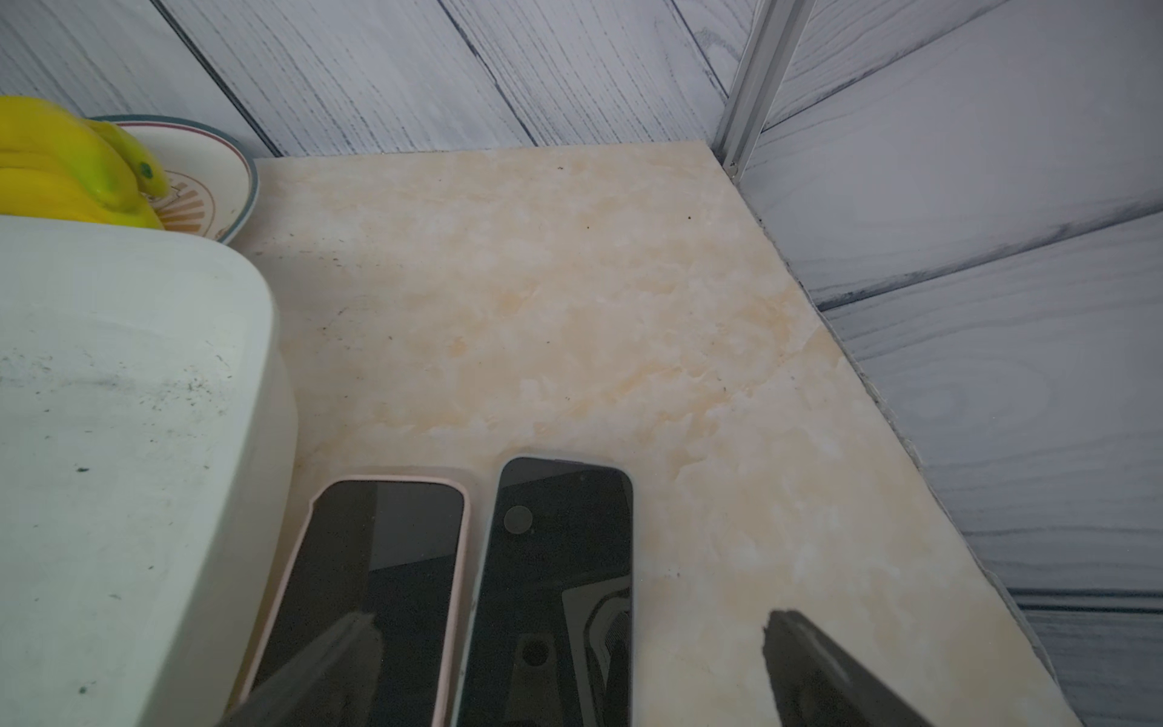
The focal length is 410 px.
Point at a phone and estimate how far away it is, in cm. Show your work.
Pixel: (547, 667)
Edges: (477, 591), (631, 597)
Apparent size = √((631 − 477)² + (597 − 591)²) = 154 px
True size ≈ 6.9 cm
Distance = focal length × true size / apparent size = 410 × 6.9 / 154 = 18.4 cm
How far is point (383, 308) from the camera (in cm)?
26.7
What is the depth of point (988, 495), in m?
0.248
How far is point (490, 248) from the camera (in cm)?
30.6
